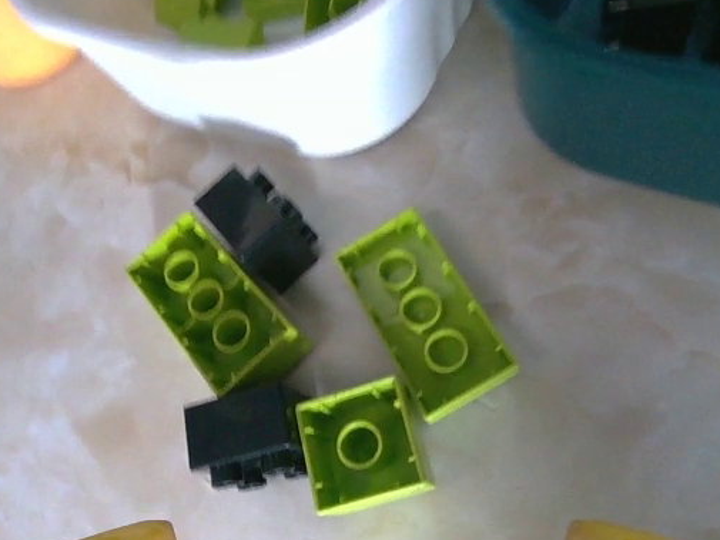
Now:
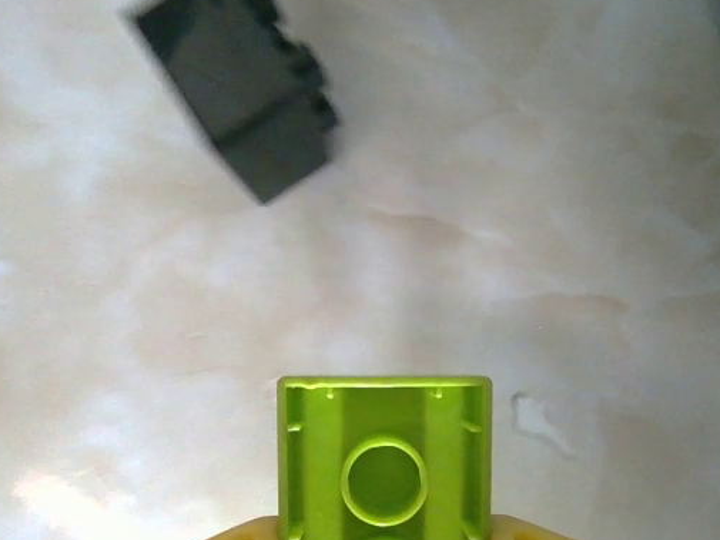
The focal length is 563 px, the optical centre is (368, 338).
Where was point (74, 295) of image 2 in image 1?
[175, 369]
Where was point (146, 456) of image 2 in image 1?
hidden
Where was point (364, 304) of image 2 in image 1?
[348, 339]
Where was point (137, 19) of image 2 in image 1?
[196, 202]
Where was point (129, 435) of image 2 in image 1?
hidden
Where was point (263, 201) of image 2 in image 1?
[281, 292]
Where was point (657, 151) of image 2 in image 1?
[513, 212]
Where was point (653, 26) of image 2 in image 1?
[497, 143]
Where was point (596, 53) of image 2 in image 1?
[466, 165]
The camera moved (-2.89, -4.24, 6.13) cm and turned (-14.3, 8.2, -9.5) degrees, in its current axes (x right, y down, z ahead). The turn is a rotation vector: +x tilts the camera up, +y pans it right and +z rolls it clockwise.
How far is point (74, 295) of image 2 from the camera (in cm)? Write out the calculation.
Match in image 1: (175, 369)
Lens distortion: small
With the camera's turn undone = (175, 369) rotated by (14.3, -8.2, 9.5) degrees = (83, 182)
Parallax in y = 182 - 295 = -113 px
Pixels from centre = 182 - 338 = -156 px
Depth = (focal length · move down - pixels from centre · move ahead) / parallax = (563 · (-4.24) - (-156) · 6.13) / (-113) = (-2387.12 - (-956.28)) / (-113) = -1430.84 / (-113) = 12.7 cm
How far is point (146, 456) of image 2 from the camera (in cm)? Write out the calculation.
Match in image 1: hidden, so can't triangulate
Depth by eye ≈ 12.3 cm
